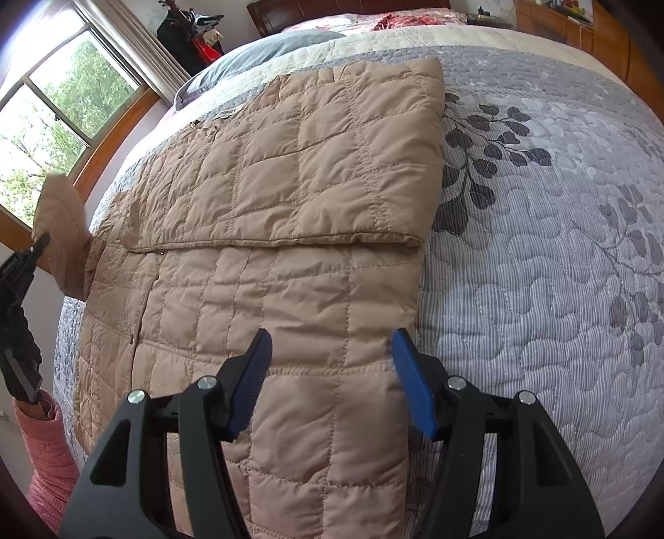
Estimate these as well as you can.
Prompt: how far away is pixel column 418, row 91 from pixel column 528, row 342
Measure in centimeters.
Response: As the crow flies, pixel column 528, row 342 to pixel column 418, row 91 is 18.8 cm.

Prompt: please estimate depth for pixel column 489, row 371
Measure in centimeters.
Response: In this image, the depth of pixel column 489, row 371 is roughly 10.9 cm.

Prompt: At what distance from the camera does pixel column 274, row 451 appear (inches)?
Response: The distance from the camera to pixel column 274, row 451 is 4.2 in.

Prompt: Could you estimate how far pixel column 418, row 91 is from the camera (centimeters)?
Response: Seen from the camera, pixel column 418, row 91 lies at a depth of 15.0 cm.

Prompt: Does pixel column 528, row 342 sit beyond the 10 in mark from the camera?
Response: no

